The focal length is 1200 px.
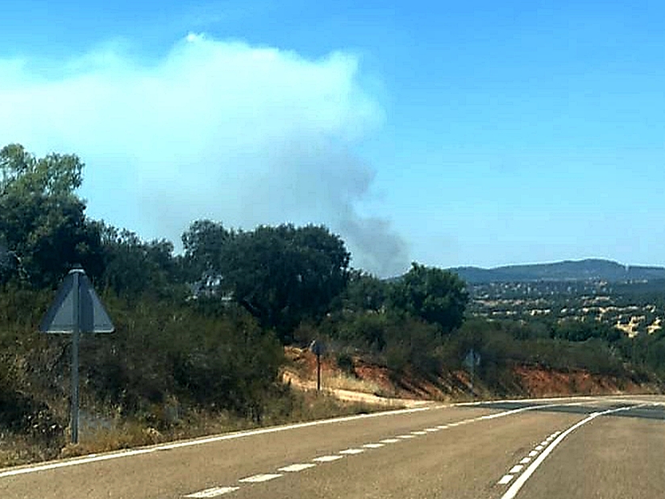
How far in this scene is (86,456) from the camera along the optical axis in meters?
18.4

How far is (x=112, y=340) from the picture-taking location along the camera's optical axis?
29.0 meters

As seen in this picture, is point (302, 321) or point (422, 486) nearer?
point (422, 486)

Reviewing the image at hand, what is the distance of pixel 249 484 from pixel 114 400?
1320 centimetres

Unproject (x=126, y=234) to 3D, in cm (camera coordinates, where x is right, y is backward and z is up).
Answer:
(-1335, -7845, 99)

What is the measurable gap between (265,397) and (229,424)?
6282mm

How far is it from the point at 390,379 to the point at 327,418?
39873 millimetres

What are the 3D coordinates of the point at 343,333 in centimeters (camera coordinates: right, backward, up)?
(73, -7831, -546)

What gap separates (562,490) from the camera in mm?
15288

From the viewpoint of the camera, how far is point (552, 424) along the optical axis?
38528mm

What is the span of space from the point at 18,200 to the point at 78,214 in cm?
263

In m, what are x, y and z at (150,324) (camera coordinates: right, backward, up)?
(-4.70, -31.24, -1.95)

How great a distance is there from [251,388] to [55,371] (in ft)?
31.4

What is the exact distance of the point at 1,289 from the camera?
101 feet

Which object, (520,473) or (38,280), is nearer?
(520,473)

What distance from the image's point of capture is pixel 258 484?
14882mm

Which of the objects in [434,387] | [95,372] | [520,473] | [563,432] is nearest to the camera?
[520,473]

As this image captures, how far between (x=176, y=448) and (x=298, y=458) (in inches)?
87.6

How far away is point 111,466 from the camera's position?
16.4 metres

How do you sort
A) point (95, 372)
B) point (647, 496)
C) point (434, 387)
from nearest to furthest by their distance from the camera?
point (647, 496)
point (95, 372)
point (434, 387)

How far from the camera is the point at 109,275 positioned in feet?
174

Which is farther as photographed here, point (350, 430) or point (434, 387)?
point (434, 387)

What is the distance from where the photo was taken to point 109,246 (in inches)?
2308
